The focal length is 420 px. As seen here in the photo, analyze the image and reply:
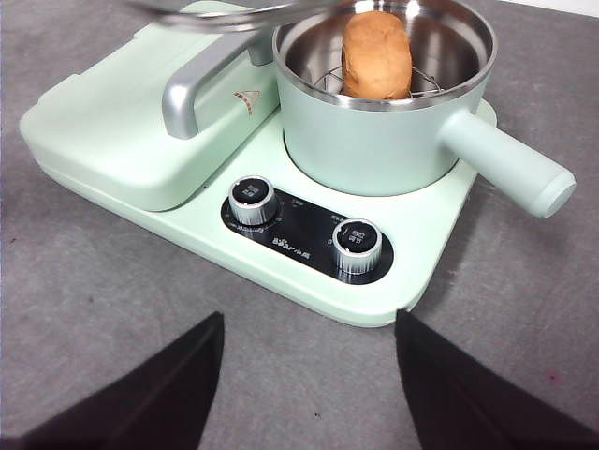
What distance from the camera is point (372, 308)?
0.876ft

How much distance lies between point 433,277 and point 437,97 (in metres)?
0.148

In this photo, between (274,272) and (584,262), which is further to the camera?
(584,262)

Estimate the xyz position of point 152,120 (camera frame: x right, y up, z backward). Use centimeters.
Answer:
(-12.3, 8.2, -33.7)

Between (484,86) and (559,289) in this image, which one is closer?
(484,86)

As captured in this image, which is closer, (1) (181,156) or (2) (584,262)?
(1) (181,156)

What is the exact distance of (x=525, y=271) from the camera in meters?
0.341

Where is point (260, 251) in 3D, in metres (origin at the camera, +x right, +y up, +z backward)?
(-0.033, -0.020, -0.297)

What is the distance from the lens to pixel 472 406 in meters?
0.074

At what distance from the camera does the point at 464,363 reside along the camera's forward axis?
0.089 meters

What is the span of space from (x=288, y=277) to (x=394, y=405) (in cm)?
11.0

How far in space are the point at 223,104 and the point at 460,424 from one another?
310 mm

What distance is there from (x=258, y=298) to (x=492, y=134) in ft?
0.674

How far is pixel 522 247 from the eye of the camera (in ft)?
1.165

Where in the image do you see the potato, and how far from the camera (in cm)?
(376, 53), 30.4 cm

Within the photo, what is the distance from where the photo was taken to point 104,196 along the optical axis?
1.113 feet

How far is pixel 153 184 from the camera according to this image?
0.995ft

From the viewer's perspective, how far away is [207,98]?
1.114 ft
